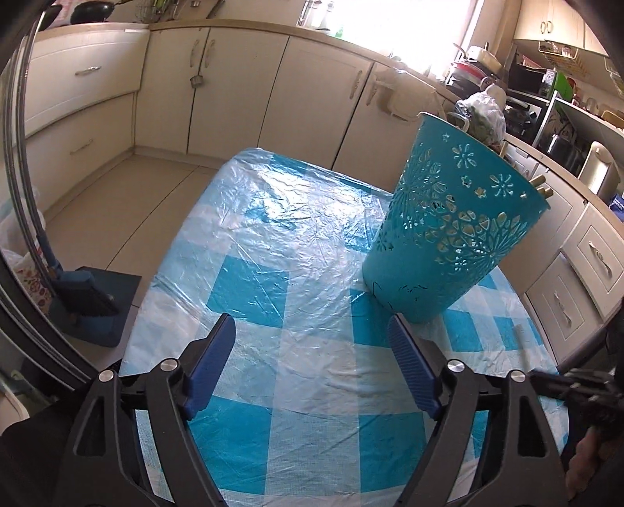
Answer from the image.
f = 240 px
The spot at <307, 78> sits 81.4cm from the camera.
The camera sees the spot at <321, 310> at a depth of 18.4cm.
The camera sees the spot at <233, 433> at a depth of 9.9cm.
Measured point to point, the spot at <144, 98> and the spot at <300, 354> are 135.6cm apart.
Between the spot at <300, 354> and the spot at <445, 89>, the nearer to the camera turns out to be the spot at <300, 354>.
